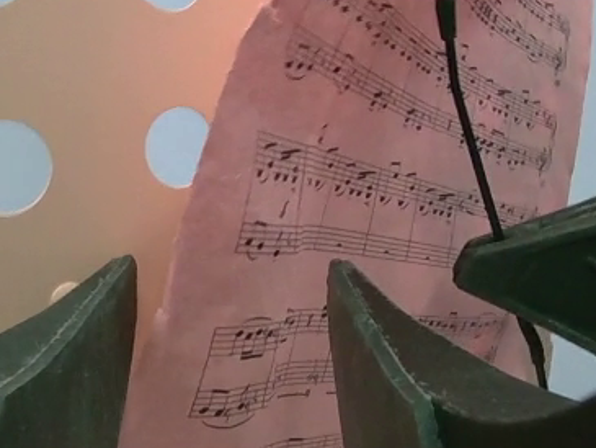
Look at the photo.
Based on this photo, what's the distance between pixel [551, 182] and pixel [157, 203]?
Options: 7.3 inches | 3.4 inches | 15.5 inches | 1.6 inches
7.3 inches

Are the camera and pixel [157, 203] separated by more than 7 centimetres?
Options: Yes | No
Yes

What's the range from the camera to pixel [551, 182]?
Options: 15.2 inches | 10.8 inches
10.8 inches

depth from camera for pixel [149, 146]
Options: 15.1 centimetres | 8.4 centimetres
15.1 centimetres

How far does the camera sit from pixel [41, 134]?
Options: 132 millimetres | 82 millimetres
132 millimetres

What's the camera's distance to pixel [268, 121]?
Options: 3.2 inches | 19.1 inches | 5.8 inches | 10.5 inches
5.8 inches

